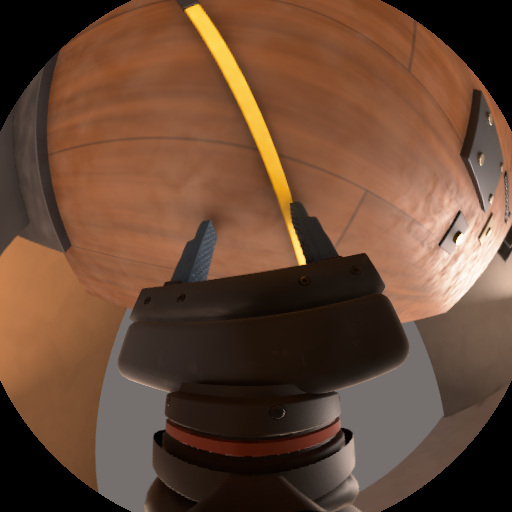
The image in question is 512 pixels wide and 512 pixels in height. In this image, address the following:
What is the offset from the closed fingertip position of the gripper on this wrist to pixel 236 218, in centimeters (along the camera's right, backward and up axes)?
(-1.4, -0.7, 0.3)

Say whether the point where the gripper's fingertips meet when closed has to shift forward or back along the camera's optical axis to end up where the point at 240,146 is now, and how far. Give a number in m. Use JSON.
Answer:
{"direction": "back", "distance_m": 0.036}

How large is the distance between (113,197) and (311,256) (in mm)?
192

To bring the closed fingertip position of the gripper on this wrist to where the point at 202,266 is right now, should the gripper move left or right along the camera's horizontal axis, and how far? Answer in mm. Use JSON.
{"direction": "left", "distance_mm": 33}

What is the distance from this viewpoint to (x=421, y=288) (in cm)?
27.3

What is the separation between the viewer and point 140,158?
109 mm

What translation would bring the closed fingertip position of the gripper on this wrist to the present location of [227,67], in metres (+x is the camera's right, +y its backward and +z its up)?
(-0.015, 0.085, 0.096)

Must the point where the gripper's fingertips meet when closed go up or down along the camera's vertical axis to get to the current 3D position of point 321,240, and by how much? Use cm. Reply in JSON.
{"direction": "down", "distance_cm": 2.3}

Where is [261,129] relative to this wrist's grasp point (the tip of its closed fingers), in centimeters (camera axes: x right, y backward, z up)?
(0.8, 5.1, 5.8)

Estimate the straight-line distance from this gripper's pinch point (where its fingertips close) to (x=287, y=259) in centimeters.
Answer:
6.9

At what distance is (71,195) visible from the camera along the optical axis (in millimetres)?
113

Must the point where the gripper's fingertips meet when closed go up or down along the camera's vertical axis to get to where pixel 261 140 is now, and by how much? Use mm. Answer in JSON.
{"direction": "up", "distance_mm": 51}

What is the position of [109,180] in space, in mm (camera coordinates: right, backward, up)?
(-146, -115, 75)

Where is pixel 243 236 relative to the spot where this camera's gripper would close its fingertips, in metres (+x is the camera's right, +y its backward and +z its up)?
(-0.008, -0.020, -0.012)

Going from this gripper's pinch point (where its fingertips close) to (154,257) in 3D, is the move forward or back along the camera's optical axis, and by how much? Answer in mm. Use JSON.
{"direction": "forward", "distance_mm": 34}

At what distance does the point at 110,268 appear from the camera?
195 millimetres

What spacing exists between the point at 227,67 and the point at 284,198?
0.116 m

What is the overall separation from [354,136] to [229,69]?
0.111m

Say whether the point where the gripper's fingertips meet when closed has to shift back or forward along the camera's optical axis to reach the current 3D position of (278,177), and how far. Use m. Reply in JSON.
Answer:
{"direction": "back", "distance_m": 0.026}

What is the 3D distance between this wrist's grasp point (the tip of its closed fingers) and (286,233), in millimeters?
41
